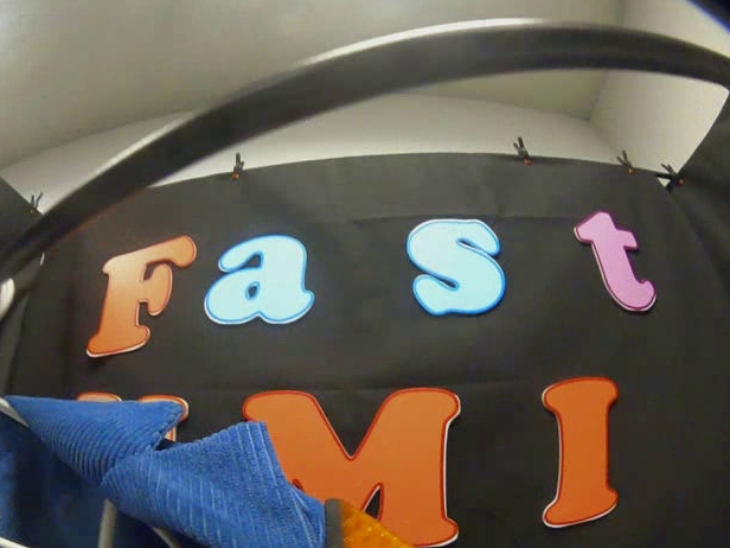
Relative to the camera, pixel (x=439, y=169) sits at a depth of 92 cm.
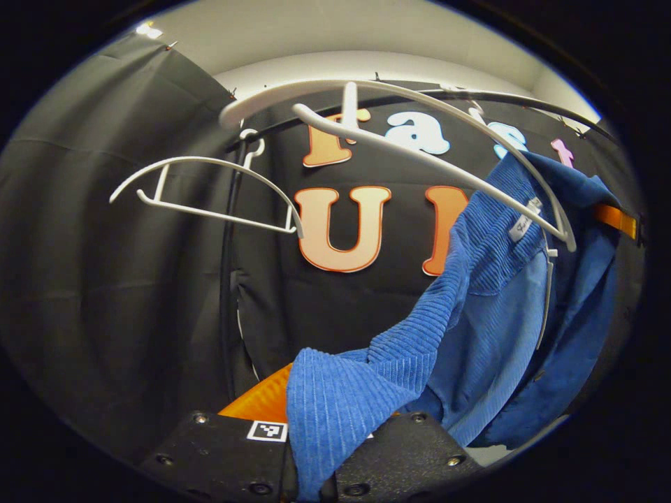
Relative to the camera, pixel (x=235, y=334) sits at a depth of 72 cm.
